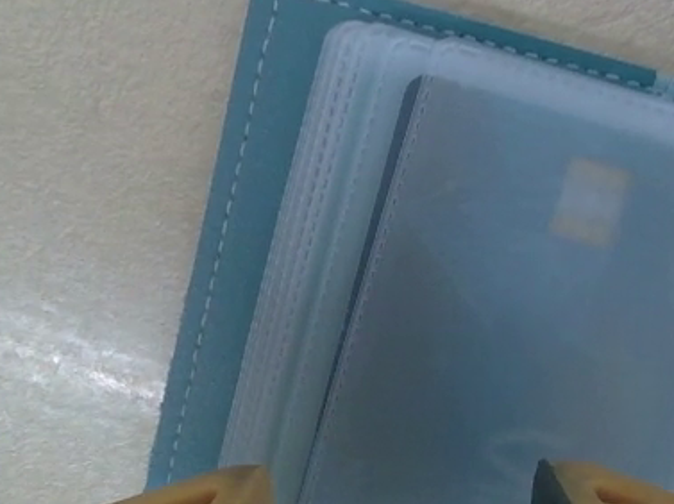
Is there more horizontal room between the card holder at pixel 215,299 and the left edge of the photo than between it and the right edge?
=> no
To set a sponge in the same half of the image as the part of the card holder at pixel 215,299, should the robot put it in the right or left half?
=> left
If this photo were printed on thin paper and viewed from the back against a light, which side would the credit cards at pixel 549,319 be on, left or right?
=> left
